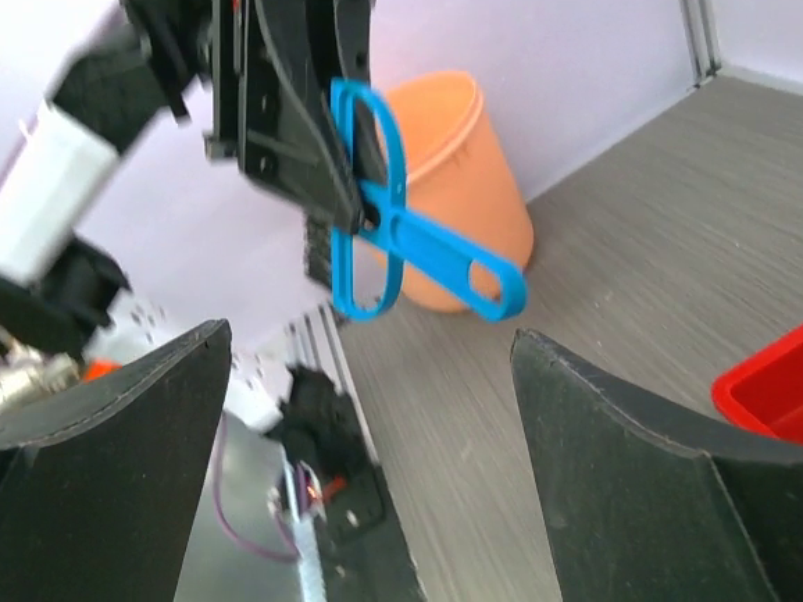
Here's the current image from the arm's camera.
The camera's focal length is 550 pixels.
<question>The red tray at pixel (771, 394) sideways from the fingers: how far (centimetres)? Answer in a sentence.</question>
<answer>It's 31.9 cm right.</answer>
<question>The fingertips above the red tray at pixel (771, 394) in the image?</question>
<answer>Yes.</answer>
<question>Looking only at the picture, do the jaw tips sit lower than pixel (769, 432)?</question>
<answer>No.</answer>
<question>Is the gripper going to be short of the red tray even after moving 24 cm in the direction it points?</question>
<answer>no</answer>
